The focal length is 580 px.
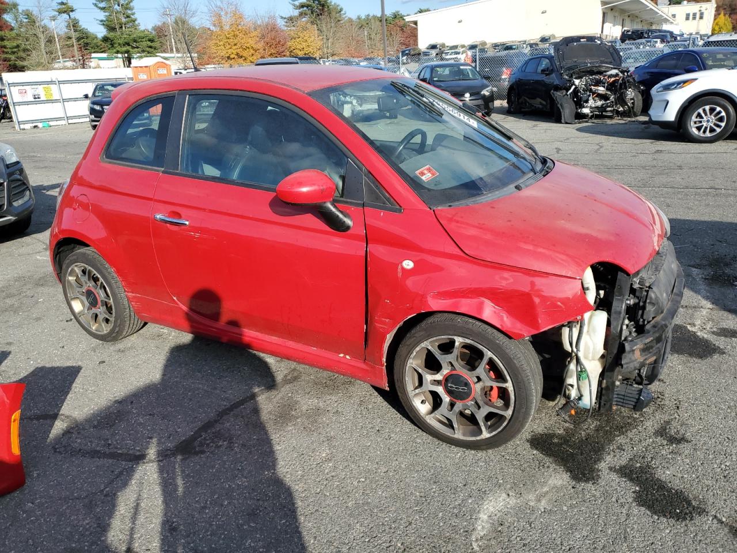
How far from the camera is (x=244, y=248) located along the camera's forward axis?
3105 millimetres

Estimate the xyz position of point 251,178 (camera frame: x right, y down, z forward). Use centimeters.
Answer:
(-64, -53, 315)

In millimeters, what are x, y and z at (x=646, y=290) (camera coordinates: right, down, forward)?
(1288, 63, 2684)

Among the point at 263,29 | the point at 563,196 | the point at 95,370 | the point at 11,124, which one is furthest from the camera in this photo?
the point at 263,29

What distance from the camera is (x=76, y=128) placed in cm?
2350

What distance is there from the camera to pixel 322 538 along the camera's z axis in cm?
243

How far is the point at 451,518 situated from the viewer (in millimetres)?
2492

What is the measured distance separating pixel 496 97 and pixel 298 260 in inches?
777

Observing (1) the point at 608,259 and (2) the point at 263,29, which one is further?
(2) the point at 263,29

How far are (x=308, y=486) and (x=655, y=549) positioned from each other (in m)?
1.48

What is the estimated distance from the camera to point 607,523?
2.41 meters

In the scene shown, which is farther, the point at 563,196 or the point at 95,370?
the point at 95,370

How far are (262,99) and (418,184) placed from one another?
102 centimetres

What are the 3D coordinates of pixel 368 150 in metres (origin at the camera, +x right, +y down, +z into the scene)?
(0.00, -0.63, 2.88)

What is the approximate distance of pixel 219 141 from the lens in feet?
10.8

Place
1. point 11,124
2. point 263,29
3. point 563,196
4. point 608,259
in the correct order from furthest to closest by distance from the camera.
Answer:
point 263,29
point 11,124
point 563,196
point 608,259

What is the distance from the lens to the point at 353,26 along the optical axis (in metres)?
55.3

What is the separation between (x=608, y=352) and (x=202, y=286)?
2232 millimetres

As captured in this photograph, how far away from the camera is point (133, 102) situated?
369 centimetres

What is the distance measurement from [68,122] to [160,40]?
4082cm

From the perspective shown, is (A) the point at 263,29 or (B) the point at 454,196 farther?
(A) the point at 263,29

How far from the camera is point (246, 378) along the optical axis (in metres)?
3.66

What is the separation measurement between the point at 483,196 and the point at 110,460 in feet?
7.67
